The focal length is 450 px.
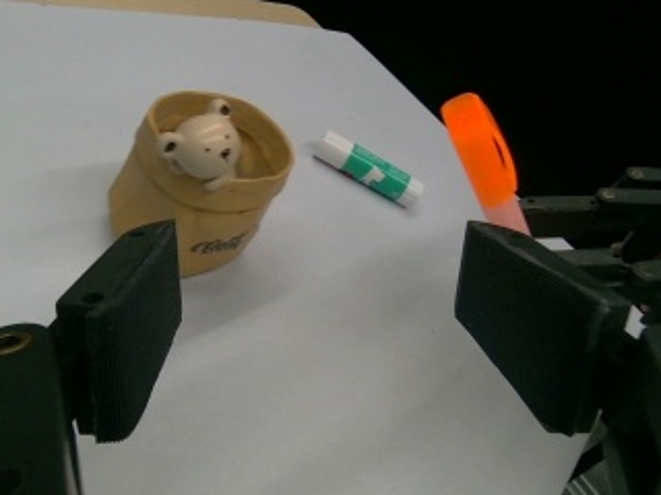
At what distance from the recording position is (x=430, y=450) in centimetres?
26.0

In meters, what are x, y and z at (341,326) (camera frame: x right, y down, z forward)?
(0.007, 0.050, 0.284)

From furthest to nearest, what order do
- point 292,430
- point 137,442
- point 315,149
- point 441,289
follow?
point 315,149, point 441,289, point 292,430, point 137,442

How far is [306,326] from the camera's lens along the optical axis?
0.884 ft

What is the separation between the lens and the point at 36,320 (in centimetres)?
19.3

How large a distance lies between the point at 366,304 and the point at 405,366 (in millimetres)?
47

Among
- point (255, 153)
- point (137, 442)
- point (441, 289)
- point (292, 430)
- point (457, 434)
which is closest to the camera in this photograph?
point (137, 442)

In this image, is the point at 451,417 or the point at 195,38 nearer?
the point at 451,417

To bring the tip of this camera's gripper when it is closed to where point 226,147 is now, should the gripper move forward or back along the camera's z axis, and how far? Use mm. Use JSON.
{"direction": "forward", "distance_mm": 64}

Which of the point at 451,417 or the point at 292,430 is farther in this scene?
the point at 451,417

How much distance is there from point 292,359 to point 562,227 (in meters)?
0.157

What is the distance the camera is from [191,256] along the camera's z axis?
0.745 feet

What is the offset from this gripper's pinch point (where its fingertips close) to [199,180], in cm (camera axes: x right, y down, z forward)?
(-5.7, -3.7, 7.7)

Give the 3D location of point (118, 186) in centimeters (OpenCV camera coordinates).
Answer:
(-11.1, -3.2, 22.5)

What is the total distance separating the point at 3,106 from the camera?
0.258 m

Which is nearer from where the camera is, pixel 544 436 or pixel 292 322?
pixel 292 322

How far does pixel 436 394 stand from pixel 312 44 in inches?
16.80

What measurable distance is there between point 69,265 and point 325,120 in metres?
0.284

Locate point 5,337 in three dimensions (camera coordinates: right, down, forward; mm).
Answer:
(-50, 14, 65)

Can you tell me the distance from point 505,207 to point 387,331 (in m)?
0.139

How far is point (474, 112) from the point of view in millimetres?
172

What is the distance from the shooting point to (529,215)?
229 millimetres

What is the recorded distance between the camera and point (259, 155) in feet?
0.829

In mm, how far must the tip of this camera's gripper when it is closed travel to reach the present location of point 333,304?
181

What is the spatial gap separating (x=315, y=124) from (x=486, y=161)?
270mm

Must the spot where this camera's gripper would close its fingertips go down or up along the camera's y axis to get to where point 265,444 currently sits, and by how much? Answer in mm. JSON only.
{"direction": "down", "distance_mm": 87}

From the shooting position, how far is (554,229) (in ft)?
0.775
